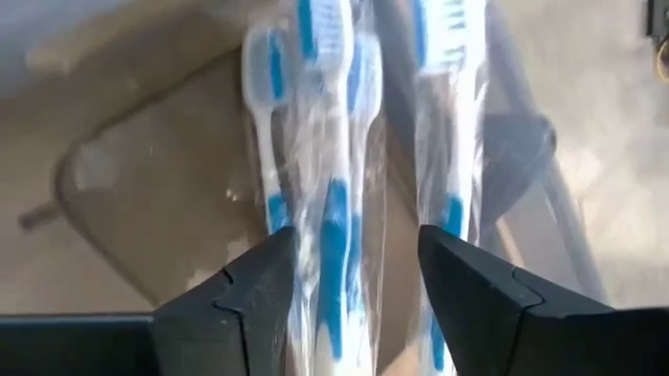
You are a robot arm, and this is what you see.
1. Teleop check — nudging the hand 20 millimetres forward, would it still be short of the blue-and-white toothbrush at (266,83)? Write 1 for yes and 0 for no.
1
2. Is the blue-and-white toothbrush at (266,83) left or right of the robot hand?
Going by the photo, left.
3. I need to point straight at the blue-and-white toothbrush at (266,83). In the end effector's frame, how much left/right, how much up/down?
Move the gripper 36 millimetres to the left and 47 millimetres up.
